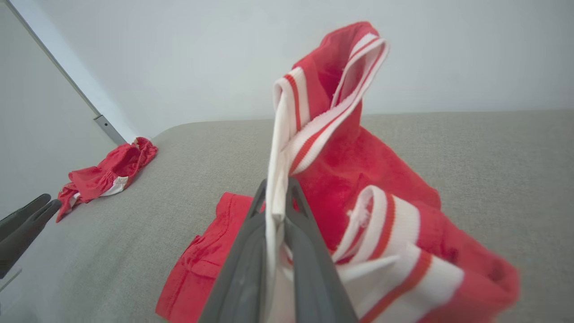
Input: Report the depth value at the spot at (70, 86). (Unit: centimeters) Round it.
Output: 88 centimeters
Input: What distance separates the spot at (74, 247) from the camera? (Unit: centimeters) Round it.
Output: 37 centimeters
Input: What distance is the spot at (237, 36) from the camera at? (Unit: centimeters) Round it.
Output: 56 centimeters
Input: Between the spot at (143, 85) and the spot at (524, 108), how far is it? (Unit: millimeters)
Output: 1131 millimeters
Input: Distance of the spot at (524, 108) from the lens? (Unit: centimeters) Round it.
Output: 41 centimeters
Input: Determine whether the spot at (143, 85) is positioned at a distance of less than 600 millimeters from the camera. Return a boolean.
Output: false
